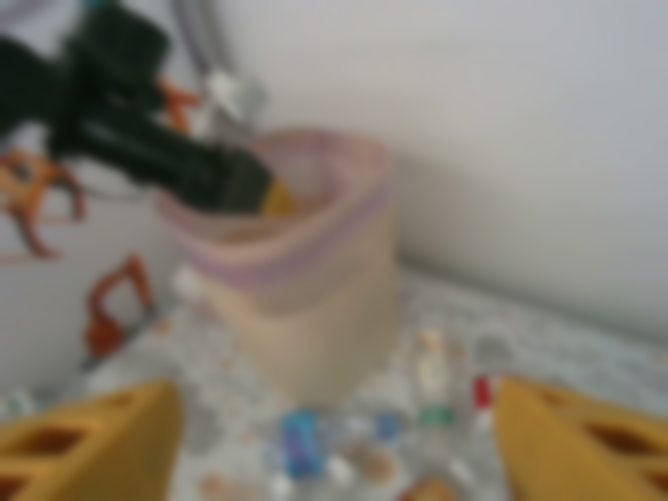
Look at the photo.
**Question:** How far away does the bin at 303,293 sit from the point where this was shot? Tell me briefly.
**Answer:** 41 centimeters.

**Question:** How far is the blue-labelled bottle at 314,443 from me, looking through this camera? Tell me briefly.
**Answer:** I'd say 47 centimeters.

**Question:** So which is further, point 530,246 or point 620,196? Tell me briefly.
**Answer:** Point 530,246, I'd say.

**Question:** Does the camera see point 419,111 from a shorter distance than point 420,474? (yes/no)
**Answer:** no

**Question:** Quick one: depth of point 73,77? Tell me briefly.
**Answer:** The camera is 31 centimeters from point 73,77.

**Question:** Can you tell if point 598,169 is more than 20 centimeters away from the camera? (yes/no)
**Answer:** yes

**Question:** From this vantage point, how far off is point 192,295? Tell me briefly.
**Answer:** The camera is 70 centimeters from point 192,295.

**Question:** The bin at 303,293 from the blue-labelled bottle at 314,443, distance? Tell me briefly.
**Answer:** Roughly 19 centimeters in a straight line.

